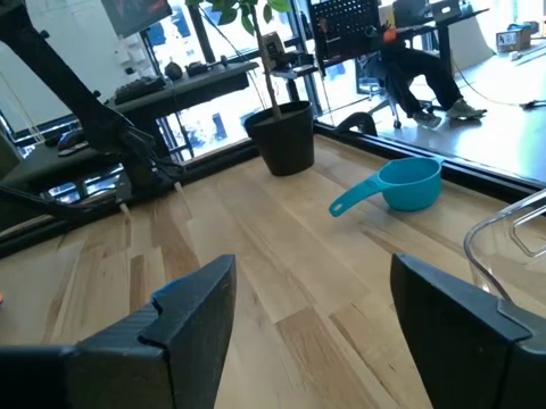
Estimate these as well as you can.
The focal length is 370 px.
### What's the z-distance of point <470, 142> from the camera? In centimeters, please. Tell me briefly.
Approximately 243.1 centimetres.

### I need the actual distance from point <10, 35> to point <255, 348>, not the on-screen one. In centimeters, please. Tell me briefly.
They're about 56.8 centimetres apart.

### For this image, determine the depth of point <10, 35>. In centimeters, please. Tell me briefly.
Point <10, 35> sits about 54.2 centimetres away.

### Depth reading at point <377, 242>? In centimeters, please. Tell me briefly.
Roughly 38.9 centimetres from the viewpoint.

